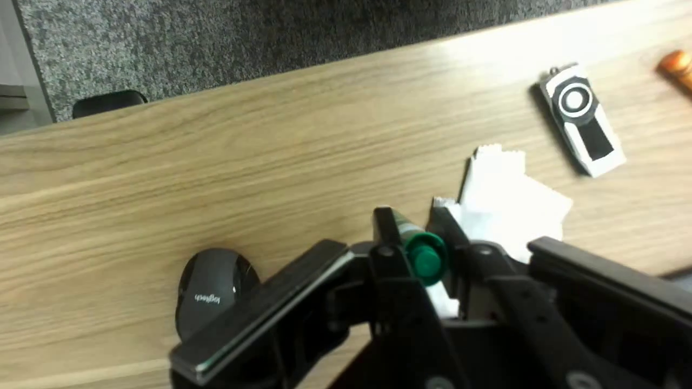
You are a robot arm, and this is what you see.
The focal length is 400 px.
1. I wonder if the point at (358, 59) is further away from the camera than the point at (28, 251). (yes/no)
No
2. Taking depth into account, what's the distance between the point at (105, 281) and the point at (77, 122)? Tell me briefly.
roughly 13.6 centimeters
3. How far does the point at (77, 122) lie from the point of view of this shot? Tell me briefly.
Approximately 31.8 centimeters.
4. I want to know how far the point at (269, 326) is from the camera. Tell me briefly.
Maybe 9.5 centimeters.
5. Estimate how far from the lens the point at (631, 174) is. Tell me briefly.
Estimated at 30.0 centimeters.
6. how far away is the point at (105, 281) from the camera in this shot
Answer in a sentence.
Its depth is about 34.6 centimeters.
